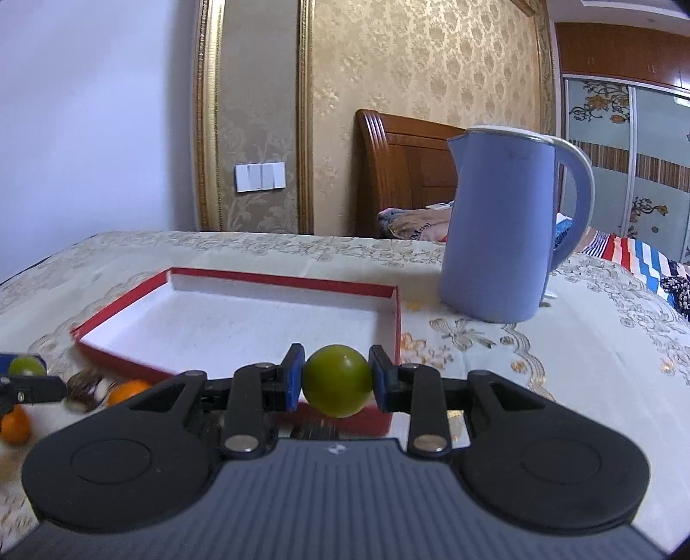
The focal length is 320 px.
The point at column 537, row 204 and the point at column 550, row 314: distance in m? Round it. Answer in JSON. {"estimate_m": 0.15}
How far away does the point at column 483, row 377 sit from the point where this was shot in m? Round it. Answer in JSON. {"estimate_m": 0.08}
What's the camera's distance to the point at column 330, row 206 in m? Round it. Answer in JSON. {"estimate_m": 1.23}
